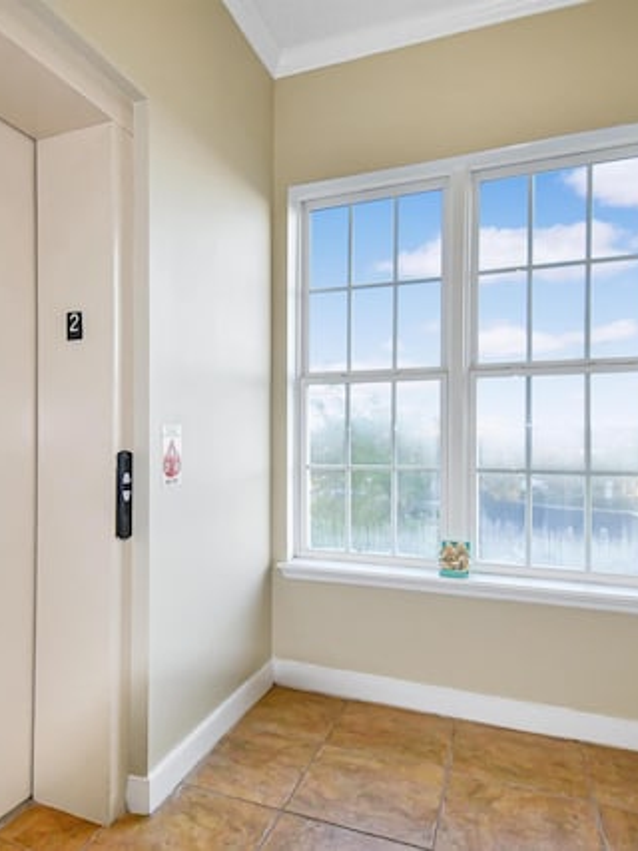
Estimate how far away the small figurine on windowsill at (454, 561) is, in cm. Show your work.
Edge pixels: (454, 540), (454, 578)
True size ~ 17.1 cm
Size in the image = 578 - 540 = 38 px
Focal length ~ 590 px
Depth = focal length * true size / size in the image = 590 * 17.1 / 38 = 265.5 cm
